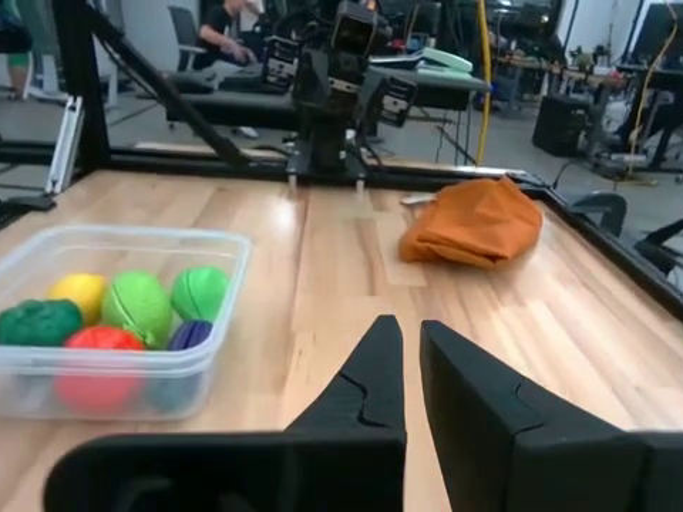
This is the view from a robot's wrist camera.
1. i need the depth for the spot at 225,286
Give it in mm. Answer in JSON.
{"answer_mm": 373}
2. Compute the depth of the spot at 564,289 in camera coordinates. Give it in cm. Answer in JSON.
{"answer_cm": 49.9}
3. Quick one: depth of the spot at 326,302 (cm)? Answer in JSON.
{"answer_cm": 44.4}
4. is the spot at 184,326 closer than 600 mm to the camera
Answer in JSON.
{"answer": true}
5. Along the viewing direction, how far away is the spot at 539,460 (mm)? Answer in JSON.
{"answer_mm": 50}
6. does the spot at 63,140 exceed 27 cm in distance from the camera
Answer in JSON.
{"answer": true}
